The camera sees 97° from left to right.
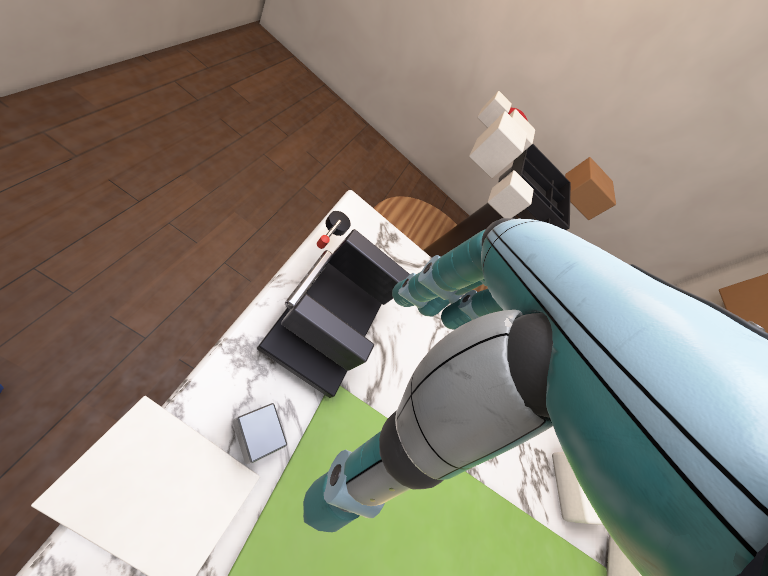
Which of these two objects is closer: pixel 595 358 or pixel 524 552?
pixel 595 358

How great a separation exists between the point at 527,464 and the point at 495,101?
1.278 metres

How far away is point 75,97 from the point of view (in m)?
1.273

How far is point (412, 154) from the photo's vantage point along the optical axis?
2.277 m

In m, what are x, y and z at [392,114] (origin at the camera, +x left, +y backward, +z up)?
(-0.054, -2.142, 1.098)

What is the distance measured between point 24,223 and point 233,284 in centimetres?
61.1

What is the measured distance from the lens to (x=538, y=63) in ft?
5.578

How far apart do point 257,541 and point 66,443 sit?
2.719 feet

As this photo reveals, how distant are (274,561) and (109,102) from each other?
1.700 m

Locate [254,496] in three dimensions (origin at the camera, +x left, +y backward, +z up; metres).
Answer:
(0.168, -0.439, -0.270)

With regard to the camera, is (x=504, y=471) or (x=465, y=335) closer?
(x=465, y=335)

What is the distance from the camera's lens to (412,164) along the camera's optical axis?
91.19 inches

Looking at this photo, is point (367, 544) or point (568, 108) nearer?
point (367, 544)

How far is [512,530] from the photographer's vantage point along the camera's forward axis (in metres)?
0.622

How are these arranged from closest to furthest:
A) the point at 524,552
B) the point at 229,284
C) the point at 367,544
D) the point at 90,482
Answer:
1. the point at 90,482
2. the point at 367,544
3. the point at 524,552
4. the point at 229,284

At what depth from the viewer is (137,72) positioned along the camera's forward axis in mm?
1461

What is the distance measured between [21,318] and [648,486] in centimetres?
137.3

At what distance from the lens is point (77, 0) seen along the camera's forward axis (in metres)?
1.140

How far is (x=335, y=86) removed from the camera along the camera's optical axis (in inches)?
84.69

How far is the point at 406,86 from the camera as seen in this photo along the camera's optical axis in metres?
1.998

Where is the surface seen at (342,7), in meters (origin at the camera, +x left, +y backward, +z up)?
(0.226, -1.842, 1.526)

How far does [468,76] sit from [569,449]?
2.183m

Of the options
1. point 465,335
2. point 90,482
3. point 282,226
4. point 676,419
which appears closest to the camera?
point 676,419
